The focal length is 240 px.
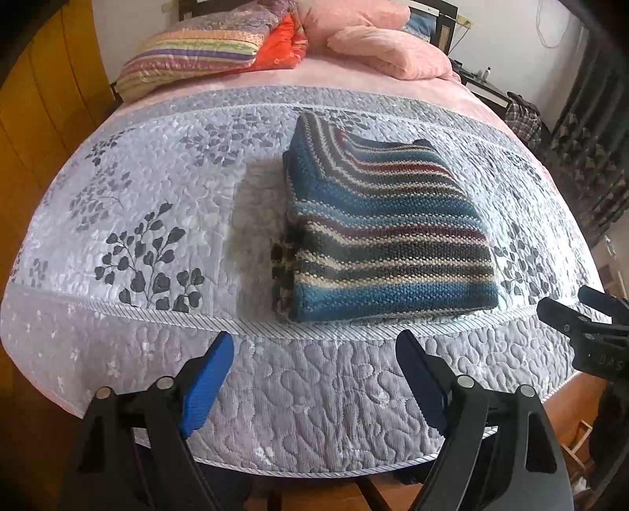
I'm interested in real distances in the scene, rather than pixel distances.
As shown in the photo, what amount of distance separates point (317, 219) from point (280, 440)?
21.1 centimetres

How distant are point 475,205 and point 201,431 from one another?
50.1 cm

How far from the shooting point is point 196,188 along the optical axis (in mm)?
334

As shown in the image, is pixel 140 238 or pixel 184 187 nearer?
pixel 140 238

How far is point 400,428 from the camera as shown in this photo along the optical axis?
0.187m

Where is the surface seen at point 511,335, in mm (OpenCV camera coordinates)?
(272, 96, 237)

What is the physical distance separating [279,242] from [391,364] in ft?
0.601

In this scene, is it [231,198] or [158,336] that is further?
[231,198]

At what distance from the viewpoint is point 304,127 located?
0.263m

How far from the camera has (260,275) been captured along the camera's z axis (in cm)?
27.0

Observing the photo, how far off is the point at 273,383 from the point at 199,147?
1.405ft

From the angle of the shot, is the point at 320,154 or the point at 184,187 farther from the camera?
the point at 184,187

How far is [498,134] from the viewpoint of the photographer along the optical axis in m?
0.533

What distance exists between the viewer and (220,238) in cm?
29.2

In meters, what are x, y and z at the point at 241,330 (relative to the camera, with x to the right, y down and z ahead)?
(-0.076, 0.068, 0.239)

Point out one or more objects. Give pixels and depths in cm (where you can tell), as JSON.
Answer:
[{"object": "grey quilt", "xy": [157, 196], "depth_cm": 32.2}, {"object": "striped knit garment", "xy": [385, 236], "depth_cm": 23.4}, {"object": "pink duvet", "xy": [385, 46]}, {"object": "wooden wardrobe", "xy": [43, 98]}, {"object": "plaid cloth", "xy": [523, 117]}]

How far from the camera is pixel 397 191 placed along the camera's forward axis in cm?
25.8

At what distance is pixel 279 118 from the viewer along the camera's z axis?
17.29 inches
